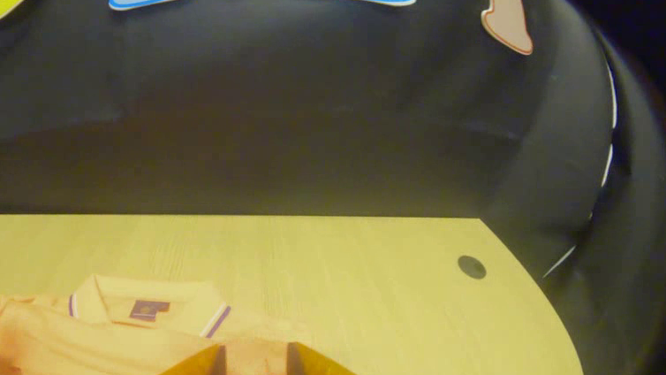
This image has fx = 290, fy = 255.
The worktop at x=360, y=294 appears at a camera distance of 11.8 inches.
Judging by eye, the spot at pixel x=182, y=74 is 10.4 inches from the camera.
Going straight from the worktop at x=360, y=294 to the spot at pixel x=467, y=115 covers 13.3 inches.
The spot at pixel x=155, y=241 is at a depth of 12.1 inches.
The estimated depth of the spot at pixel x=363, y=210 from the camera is 17.7 inches.
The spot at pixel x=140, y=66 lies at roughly 9.4 inches from the camera.
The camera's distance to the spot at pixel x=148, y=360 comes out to 5.9 inches.
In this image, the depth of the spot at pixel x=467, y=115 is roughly 15.6 inches.
